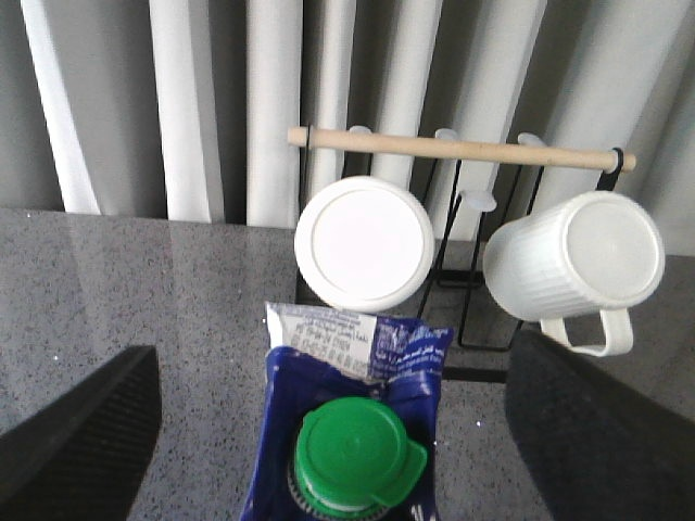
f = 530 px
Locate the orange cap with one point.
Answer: not found
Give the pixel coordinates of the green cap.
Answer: (357,449)
